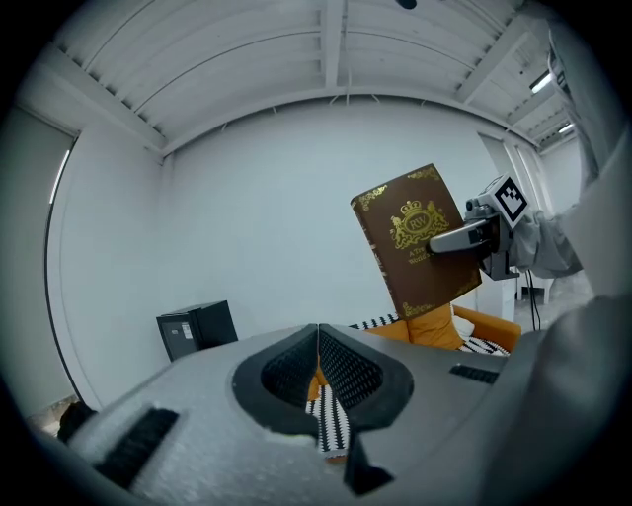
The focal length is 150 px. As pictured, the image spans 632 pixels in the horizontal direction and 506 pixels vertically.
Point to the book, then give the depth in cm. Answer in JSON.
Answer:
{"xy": [416, 243], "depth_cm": 21.2}

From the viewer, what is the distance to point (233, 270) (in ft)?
3.544

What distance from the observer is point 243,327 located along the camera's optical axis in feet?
3.439

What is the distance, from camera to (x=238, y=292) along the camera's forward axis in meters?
1.069

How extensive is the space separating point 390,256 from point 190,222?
5.175 feet

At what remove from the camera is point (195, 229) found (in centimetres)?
110.4

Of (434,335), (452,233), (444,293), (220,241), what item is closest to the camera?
(452,233)

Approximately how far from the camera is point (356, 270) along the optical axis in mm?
1081

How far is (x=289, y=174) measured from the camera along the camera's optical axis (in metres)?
1.135

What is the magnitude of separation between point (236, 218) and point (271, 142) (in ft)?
2.560

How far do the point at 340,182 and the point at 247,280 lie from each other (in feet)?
3.497

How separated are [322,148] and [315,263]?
1.000 meters

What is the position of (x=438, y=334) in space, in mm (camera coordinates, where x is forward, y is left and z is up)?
(761, -826, -548)

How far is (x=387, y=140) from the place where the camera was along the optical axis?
45.71 inches

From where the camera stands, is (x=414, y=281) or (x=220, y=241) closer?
(x=414, y=281)

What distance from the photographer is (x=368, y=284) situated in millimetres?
1075

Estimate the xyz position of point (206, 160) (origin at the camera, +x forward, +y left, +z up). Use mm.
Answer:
(1156, 1103, 937)

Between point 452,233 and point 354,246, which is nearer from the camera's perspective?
point 452,233
